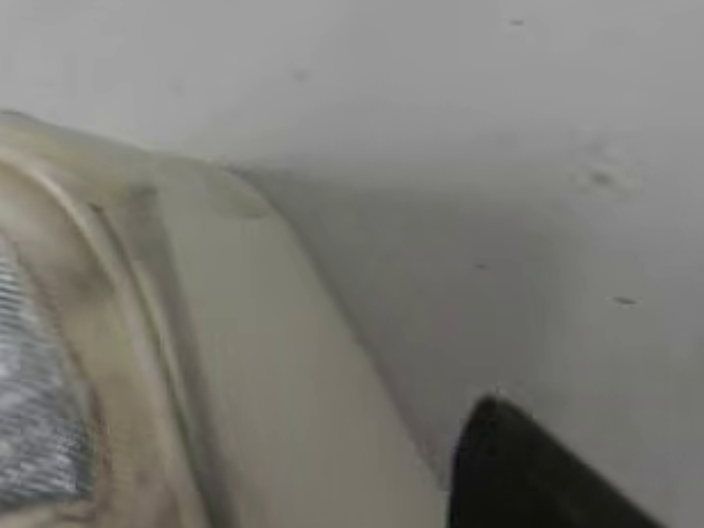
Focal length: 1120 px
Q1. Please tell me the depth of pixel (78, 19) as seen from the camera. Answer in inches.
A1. 11.2in.

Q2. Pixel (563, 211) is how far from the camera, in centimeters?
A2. 26.2cm.

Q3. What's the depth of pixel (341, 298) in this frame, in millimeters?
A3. 272mm.

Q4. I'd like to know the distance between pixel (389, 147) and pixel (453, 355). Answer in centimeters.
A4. 5.1cm.

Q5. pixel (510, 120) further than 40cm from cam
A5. No.

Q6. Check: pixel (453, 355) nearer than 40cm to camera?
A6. Yes.

